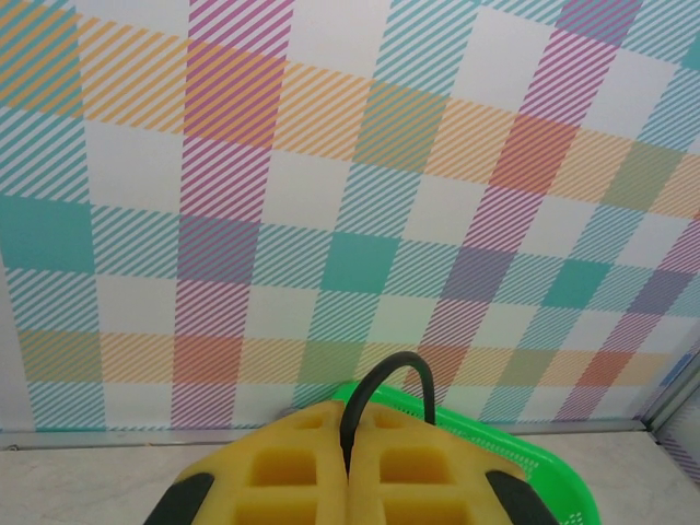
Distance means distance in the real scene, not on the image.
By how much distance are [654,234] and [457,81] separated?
1.341ft

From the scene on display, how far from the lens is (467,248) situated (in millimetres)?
571

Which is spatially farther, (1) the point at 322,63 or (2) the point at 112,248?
(2) the point at 112,248

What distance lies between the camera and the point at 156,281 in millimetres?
504

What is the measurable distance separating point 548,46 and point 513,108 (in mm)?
68

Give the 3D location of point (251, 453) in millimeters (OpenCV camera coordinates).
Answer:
(-15, 30, 68)

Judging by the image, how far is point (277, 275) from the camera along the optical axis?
20.99 inches

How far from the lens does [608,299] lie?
68.2 centimetres

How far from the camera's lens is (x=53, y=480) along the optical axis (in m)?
0.523

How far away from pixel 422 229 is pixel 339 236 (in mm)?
106

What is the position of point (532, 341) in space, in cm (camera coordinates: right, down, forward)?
(30.9, 12.8, 70.1)

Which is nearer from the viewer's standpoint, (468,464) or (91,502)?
(468,464)

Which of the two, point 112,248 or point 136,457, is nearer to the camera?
point 112,248

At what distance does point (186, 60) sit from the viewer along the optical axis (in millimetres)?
387

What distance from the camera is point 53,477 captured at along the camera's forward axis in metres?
0.527

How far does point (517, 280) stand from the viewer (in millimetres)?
619

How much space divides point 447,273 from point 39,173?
482 mm

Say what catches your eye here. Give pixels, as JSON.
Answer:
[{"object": "black cable", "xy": [377, 378]}]
